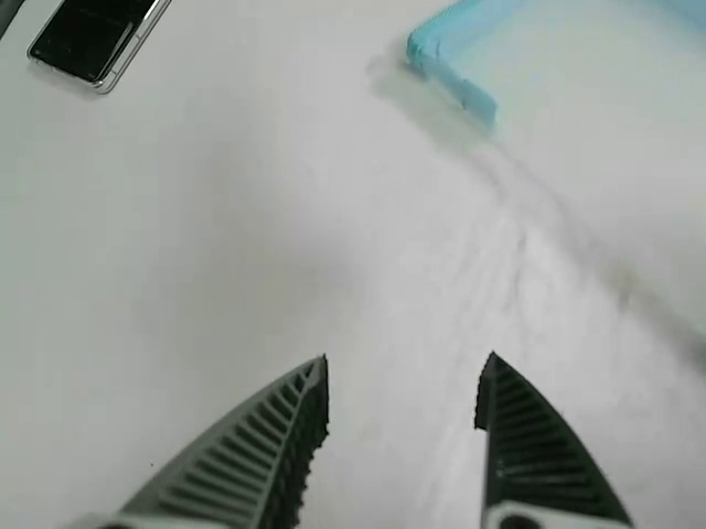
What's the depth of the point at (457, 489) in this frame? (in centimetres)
Its depth is about 21.9 cm.
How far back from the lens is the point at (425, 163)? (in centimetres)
It's 25.4 cm away.
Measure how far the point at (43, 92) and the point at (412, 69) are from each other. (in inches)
Looks like 10.3 in.
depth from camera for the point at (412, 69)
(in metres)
Approximately 0.268 m.
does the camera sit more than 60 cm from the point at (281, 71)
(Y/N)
N
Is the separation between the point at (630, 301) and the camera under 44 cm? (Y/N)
Y
